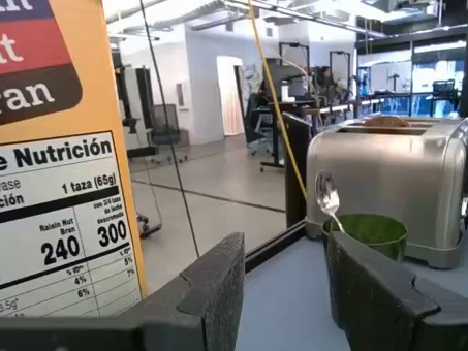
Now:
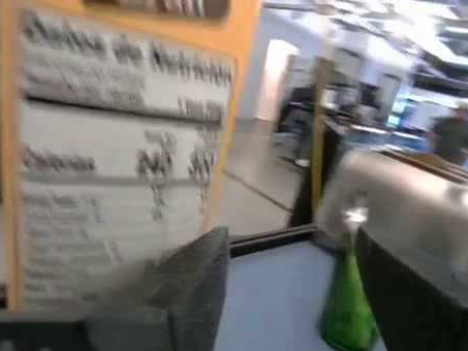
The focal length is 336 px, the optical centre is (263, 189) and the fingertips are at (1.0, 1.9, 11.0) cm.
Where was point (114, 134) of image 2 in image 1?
[7, 239]
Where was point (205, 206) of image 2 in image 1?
[132, 267]
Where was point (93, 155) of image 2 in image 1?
out of view
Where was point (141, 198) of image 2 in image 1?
[59, 284]
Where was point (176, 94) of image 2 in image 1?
[58, 183]
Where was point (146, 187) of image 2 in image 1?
[61, 273]
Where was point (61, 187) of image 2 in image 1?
out of view
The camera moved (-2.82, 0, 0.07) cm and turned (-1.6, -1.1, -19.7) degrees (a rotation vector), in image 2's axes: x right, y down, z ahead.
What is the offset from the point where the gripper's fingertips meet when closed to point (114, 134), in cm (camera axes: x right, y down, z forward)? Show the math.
In image 1: (7, 239)
Lens distortion: small
Corrected for the turn = (7, 239) rotated by (1.6, 1.1, 19.7) degrees = (17, 142)
Parallax in x = 17 - 114 = -97 px
Pixels from centre = 17 - 263 = -246 px
Depth = (focal length · move right - pixels from centre · move ahead) / parallax = (336 · (-2.82) - (-246) · 0.07) / (-97) = (-947.52 - (-17.22)) / (-97) = -930.3 / (-97) = 9.6 cm
Right of the camera = (x - centre x) · depth / focal length = (114 - 263) · 9.6 / 336 = -4.3 cm
Down from the camera = (y - centre y) · depth / focal length = (134 - 189) · 9.6 / 336 = -1.6 cm
Offset = (right, down, depth) - fingertips = (-4.3, -1.6, 9.6) - (1.0, 1.9, 11.0) = (-5.3, -3.5, -1.4) cm
Would the fingertips close on that exact spot? no
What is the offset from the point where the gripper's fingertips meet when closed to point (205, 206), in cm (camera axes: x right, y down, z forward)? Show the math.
In image 1: (132, 267)
Lens distortion: small
Corrected for the turn = (132, 267) rotated by (1.6, 1.1, 19.7) degrees = (123, 210)
Parallax in x = 123 - 205 = -82 px
Pixels from centre = 123 - 263 = -140 px
Depth = (focal length · move right - pixels from centre · move ahead) / parallax = (336 · (-2.82) - (-140) · 0.07) / (-82) = (-947.52 - (-9.8)) / (-82) = -937.72 / (-82) = 11.4 cm
Right of the camera = (x - centre x) · depth / focal length = (205 - 263) · 11.4 / 336 = -2.0 cm
Down from the camera = (y - centre y) · depth / focal length = (206 - 189) · 11.4 / 336 = 0.6 cm
Offset = (right, down, depth) - fingertips = (-2.0, 0.6, 11.4) - (1.0, 1.9, 11.0) = (-3.0, -1.3, 0.4) cm
Would the fingertips close on that exact spot? maybe
